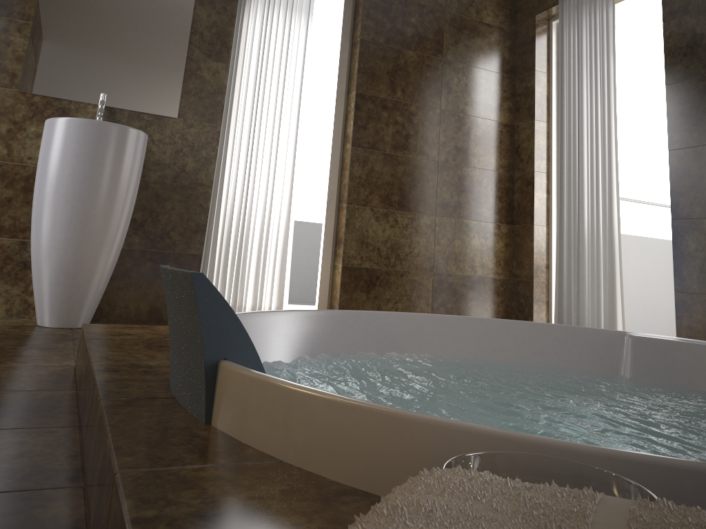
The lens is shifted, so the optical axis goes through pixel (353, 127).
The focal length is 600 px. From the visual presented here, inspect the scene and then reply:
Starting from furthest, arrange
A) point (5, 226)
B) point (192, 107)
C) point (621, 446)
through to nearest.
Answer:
point (192, 107) > point (5, 226) > point (621, 446)

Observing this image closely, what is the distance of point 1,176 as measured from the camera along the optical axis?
2.84 meters

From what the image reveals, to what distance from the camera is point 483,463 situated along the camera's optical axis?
55cm

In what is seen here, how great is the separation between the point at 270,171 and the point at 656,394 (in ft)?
7.39

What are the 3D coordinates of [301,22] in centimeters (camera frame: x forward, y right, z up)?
(366, -32, 65)

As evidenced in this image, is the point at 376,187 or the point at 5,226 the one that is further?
the point at 376,187

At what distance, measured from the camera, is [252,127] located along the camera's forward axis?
134 inches

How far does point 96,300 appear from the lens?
2663 mm

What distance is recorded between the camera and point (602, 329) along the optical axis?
210 centimetres

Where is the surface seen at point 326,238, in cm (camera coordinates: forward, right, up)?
(360, -16, -67)

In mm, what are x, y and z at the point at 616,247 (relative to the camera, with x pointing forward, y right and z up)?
(3280, 1448, -661)

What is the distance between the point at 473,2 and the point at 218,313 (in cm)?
377

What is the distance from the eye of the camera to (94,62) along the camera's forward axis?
10.2 feet

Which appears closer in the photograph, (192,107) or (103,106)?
(103,106)

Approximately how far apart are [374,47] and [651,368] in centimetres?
249

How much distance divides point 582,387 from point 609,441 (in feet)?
2.16

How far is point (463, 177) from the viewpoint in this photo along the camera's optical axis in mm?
3988

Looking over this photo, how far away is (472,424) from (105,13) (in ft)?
10.1

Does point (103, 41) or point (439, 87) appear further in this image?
point (439, 87)

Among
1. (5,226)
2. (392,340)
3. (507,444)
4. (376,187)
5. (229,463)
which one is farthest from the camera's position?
(376,187)

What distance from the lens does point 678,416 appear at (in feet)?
4.47

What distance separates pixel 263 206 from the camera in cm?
332

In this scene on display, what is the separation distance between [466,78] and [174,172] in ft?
6.79
